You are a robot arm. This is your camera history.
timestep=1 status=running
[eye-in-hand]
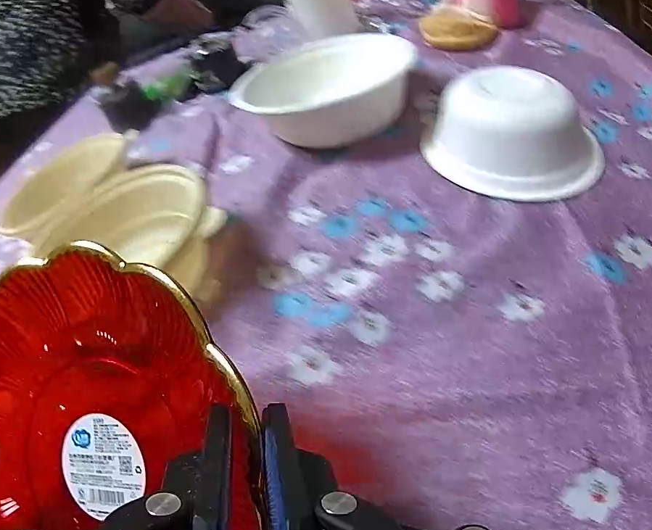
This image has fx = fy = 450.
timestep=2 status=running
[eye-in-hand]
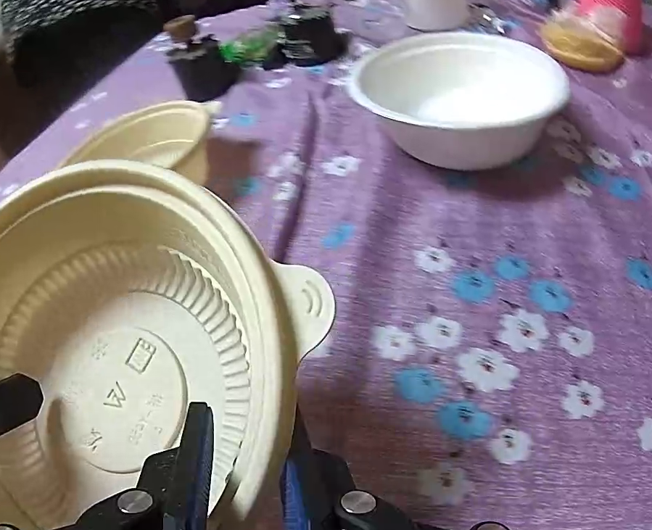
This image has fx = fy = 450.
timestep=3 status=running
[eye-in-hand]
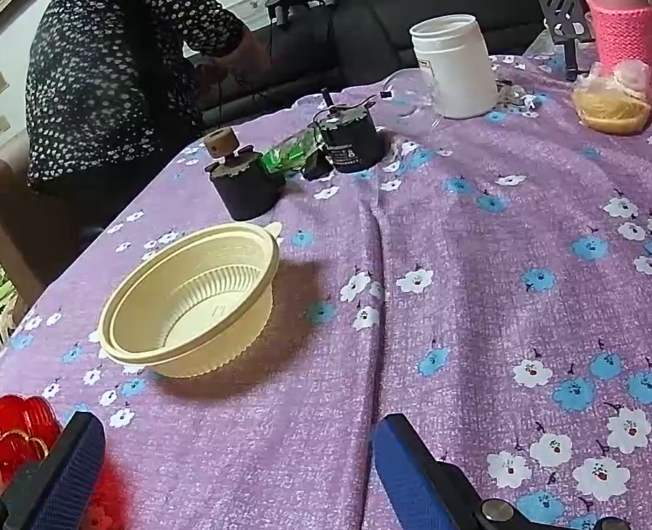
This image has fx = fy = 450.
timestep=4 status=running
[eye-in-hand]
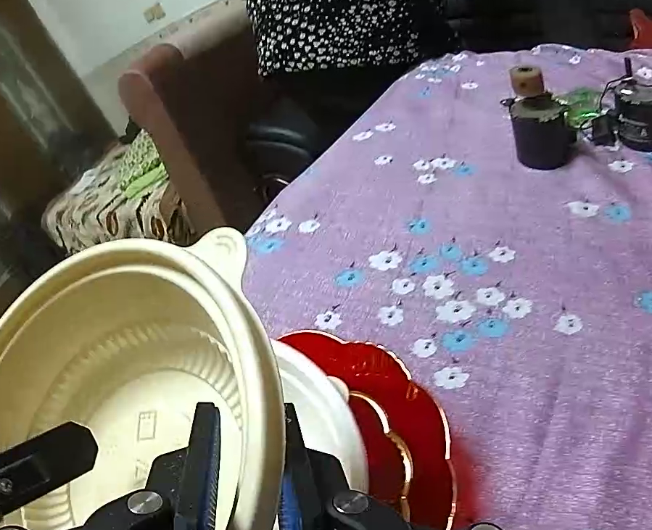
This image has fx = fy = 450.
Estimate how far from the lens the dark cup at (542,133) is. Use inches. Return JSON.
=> {"estimate_in": 14.7}
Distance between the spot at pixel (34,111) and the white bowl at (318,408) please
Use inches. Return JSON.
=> {"estimate_in": 129.1}
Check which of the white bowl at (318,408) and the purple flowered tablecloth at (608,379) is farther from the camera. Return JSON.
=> {"estimate": "purple flowered tablecloth"}
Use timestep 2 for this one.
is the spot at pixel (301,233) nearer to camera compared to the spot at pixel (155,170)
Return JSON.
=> {"estimate": false}
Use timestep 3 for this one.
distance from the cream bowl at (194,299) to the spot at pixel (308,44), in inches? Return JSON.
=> {"estimate_in": 50.9}
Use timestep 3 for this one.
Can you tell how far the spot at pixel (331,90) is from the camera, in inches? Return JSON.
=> {"estimate_in": 56.5}
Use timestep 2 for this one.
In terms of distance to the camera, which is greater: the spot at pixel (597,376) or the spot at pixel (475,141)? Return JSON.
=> {"estimate": "spot at pixel (475,141)"}
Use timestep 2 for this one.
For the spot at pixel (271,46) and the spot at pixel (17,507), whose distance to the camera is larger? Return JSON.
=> {"estimate": "spot at pixel (271,46)"}
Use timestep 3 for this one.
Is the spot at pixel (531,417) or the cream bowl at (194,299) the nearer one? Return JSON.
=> {"estimate": "spot at pixel (531,417)"}
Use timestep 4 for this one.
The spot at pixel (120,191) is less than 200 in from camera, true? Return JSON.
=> {"estimate": true}
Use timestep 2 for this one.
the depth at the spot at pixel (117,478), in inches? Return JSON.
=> {"estimate_in": 5.2}
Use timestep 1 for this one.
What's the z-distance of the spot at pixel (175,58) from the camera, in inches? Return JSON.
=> {"estimate_in": 27.9}
